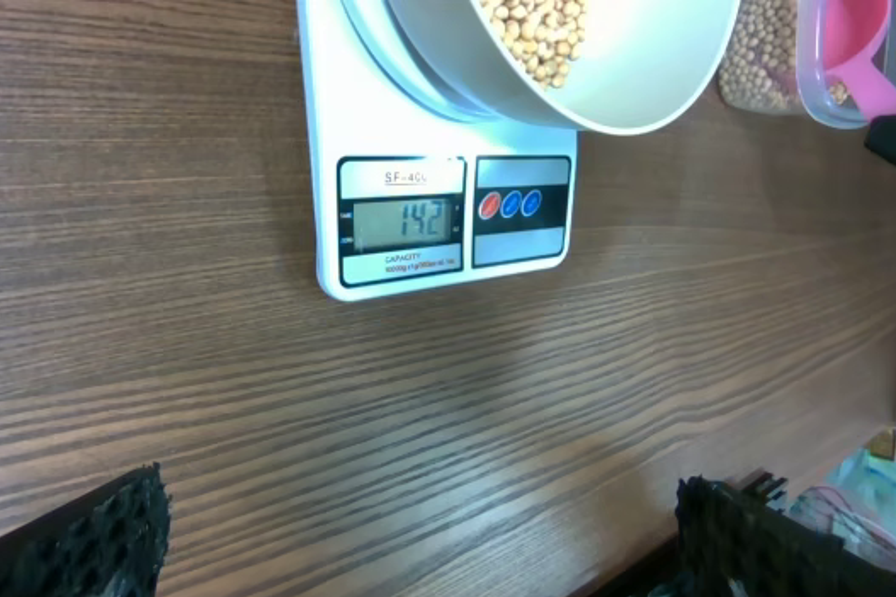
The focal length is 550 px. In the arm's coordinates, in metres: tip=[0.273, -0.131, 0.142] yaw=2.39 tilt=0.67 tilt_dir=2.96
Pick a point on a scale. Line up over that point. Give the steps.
Scale: pixel (444, 179)
Going straight down, the gripper lands at: (218, 352)
Gap right in the image: about 0.097 m
Gap up in the image: about 0.076 m
Image right, in the arm's axes = (cos(yaw), sin(yaw)) = (cos(2.39), sin(2.39)) = (-0.731, 0.683)
Image up, in the arm's axes = (-sin(yaw), cos(yaw)) = (-0.683, -0.731)
Move = gap right * image right + gap up * image up = 0.097 * (-0.731, 0.683) + 0.076 * (-0.683, -0.731) = (-0.123, 0.011) m
Goal = tip + move = (0.273, -0.131) + (-0.123, 0.011) = (0.150, -0.120) m
Distance to move = sqrt((-0.123)^2 + 0.011^2) = 0.123 m
Already lined up (within 0.02 m)? 0.123 >= 0.02, so no
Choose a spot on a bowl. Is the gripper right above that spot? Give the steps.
Bowl: pixel (645, 67)
Going straight down, the gripper lands at: (218, 352)
Gap right in the image: about 0.168 m
Gap up in the image: about 0.125 m
Image right, in the arm's axes = (cos(yaw), sin(yaw)) = (cos(2.39), sin(2.39)) = (-0.731, 0.683)
Image up, in the arm's axes = (-sin(yaw), cos(yaw)) = (-0.683, -0.731)
Move = gap right * image right + gap up * image up = 0.168 * (-0.731, 0.683) + 0.125 * (-0.683, -0.731) = (-0.208, 0.023) m
Goal = tip + move = (0.273, -0.131) + (-0.208, 0.023) = (0.065, -0.108) m
Distance to move = sqrt((-0.208)^2 + 0.023^2) = 0.209 m
Lined up (within 0.02 m)? 0.209 >= 0.02, so no
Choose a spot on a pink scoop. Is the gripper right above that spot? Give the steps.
Pink scoop: pixel (861, 77)
Going straight down, the gripper lands at: (218, 352)
Gap right in the image: about 0.364 m
Gap up in the image: about 0.153 m
Image right, in the arm's axes = (cos(yaw), sin(yaw)) = (cos(2.39), sin(2.39)) = (-0.731, 0.683)
Image up, in the arm's axes = (-sin(yaw), cos(yaw)) = (-0.683, -0.731)
Move = gap right * image right + gap up * image up = 0.364 * (-0.731, 0.683) + 0.153 * (-0.683, -0.731) = (-0.371, 0.137) m
Goal = tip + move = (0.273, -0.131) + (-0.371, 0.137) = (-0.098, 0.006) m
Distance to move = sqrt((-0.371)^2 + 0.137^2) = 0.395 m
Lined up (within 0.02 m)? 0.395 >= 0.02, so no
